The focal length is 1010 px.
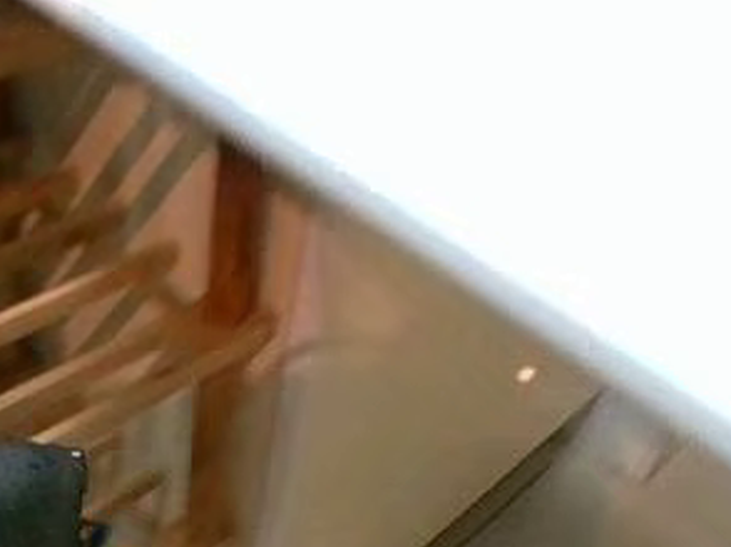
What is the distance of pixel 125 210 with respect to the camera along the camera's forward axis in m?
0.52

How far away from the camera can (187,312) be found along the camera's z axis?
53.0cm

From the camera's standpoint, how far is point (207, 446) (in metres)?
0.59

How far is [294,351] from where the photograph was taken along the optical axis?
553 mm

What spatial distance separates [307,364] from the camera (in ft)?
1.83

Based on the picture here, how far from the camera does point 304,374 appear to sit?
56.4 cm
